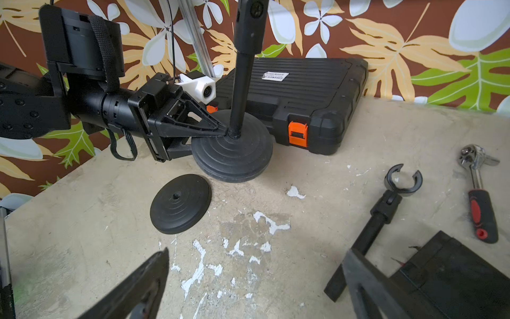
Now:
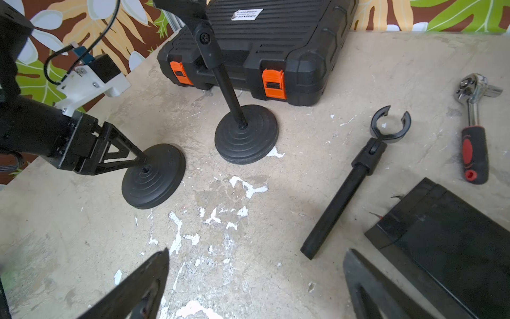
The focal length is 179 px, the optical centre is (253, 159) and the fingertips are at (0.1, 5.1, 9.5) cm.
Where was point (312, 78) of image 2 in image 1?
[333, 133]
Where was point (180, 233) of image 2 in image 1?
[203, 262]
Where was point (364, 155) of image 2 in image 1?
[382, 205]
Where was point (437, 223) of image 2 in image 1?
[456, 275]
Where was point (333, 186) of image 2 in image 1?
[353, 231]
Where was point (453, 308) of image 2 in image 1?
out of view
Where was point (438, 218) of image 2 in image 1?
[457, 269]
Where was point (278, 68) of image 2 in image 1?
[303, 122]
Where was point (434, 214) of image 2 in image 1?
[452, 266]
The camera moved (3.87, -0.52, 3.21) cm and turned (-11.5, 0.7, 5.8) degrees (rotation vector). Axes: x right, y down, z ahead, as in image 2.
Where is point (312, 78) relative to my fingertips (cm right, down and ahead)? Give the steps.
Same point in image 1: (333, 133)
Lens distortion: small
Without the rotation = (333, 133) rotated by (11.5, -0.7, -5.8) degrees = (330, 87)
Disparity in x = 330 - 312 = 18 px
Pixels from centre = 330 - 253 = 77 px
Depth = (focal length × move right - pixels from centre × move ahead) / disparity = (179 × 3.87 - 77 × 3.21) / 18 = (692.73 - 247.17) / 18 = 445.56 / 18 = 24.8 cm
Right of the camera ≈ 8.1 cm
Down from the camera ≈ -10.5 cm
Offset = (right, down, depth) - fingertips = (8.1, -10.5, 24.8) - (0.1, 5.1, 9.5) = (8.0, -15.6, 15.3) cm
Between the fingers? no
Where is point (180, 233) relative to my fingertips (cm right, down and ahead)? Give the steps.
Same point in image 1: (203, 262)
Lens distortion: small
Without the rotation = (203, 262) rotated by (11.5, -0.7, -5.8) degrees = (213, 223)
Disparity in x = 213 - 180 = 33 px
Pixels from centre = 213 - 253 = -40 px
Depth = (focal length × move right - pixels from centre × move ahead) / disparity = (179 × 3.87 - (-40) × 3.21) / 33 = (692.73 - (-128.4)) / 33 = 821.13 / 33 = 24.9 cm
Right of the camera ≈ -10.3 cm
Down from the camera ≈ 9.6 cm
Offset = (right, down, depth) - fingertips = (-10.3, 9.6, 24.9) - (0.1, 5.1, 9.5) = (-10.4, 4.5, 15.4) cm
Between the fingers? no
